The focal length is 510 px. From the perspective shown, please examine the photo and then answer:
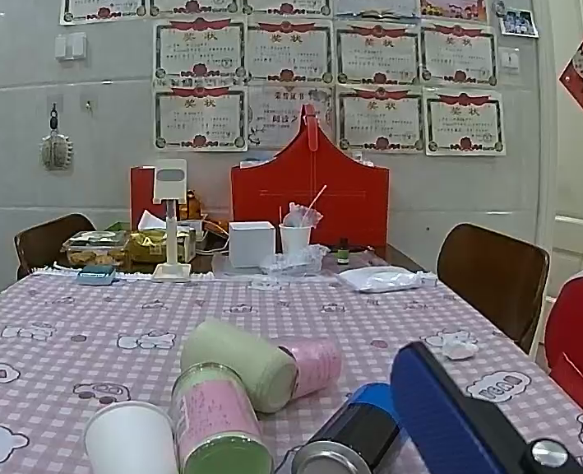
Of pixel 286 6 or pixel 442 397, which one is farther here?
pixel 286 6

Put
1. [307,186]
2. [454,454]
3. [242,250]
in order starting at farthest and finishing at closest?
[307,186]
[242,250]
[454,454]

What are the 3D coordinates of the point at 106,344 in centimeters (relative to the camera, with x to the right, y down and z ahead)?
(-23.8, 14.5, 62.7)

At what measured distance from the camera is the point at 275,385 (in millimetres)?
466

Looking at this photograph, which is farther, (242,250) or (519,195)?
(519,195)

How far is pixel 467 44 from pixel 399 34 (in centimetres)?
22.8

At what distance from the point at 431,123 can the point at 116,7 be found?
3.308 ft

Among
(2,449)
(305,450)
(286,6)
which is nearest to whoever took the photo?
(305,450)

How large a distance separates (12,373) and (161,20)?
46.22 inches

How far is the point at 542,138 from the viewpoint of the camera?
1502 millimetres

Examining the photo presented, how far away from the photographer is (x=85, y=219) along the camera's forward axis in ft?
4.304

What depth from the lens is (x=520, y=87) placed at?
147.0cm

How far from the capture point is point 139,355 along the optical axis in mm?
605

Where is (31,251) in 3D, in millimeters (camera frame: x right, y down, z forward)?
(-548, 36, 982)

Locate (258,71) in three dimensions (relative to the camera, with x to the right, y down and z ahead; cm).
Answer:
(-8.5, -47.5, 141.1)

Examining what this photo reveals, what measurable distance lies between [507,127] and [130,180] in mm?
1157

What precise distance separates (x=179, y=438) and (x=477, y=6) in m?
1.528

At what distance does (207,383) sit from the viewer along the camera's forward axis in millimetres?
405

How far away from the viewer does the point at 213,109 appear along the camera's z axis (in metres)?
1.422

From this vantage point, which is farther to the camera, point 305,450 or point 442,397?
point 305,450

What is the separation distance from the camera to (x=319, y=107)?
1441mm

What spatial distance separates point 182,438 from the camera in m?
0.347

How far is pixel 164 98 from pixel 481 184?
1.003m
